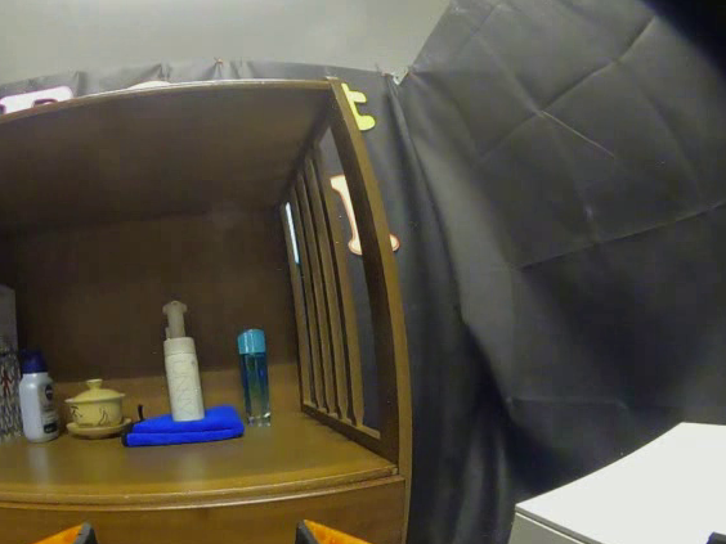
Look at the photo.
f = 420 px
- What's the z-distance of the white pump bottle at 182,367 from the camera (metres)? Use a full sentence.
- The camera sees the white pump bottle at 182,367 at a depth of 0.498 m.
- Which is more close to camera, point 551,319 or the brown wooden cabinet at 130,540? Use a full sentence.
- Of the brown wooden cabinet at 130,540 and point 551,319, the one nearer the lens is the brown wooden cabinet at 130,540.
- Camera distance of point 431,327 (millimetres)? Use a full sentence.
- The depth of point 431,327 is 1254 mm.
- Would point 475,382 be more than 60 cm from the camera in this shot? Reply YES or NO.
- YES
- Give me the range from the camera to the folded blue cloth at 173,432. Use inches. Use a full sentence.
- The folded blue cloth at 173,432 has a depth from the camera of 15.6 in.
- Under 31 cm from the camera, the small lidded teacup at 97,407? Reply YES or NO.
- NO
